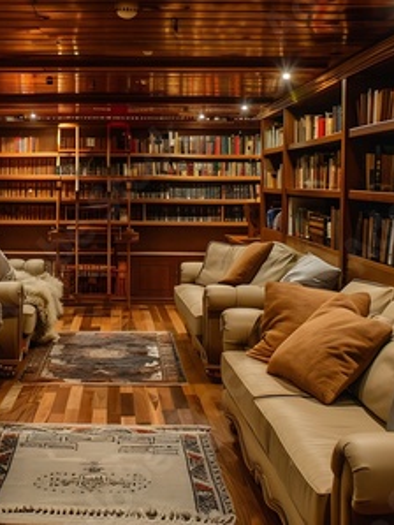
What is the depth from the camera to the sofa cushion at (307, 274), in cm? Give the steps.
Edge pixels: (284, 274), (340, 285)
Physical size across the line of sight: about 34.8 cm
Apparent size = sqrt((340 - 284)^2 + (285 - 274)^2) = 57 px
Focal length: about 630 px
Depth = focal length * physical size / apparent size = 630 * 34.8 / 57 = 384.6 cm
